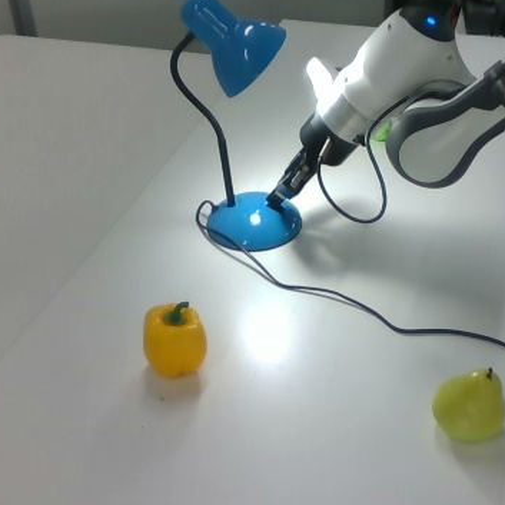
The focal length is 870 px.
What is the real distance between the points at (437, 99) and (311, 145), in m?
0.195
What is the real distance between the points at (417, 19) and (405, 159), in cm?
16.7
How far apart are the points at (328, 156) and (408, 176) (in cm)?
15.5
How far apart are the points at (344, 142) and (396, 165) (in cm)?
12.9
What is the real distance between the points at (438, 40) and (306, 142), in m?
0.225
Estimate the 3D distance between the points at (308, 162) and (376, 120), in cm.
11.5
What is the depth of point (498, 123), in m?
0.961
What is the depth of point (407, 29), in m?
1.009
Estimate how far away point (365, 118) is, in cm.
108.5
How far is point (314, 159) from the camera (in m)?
1.152
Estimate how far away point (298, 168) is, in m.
1.164
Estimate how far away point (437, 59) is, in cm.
102.7
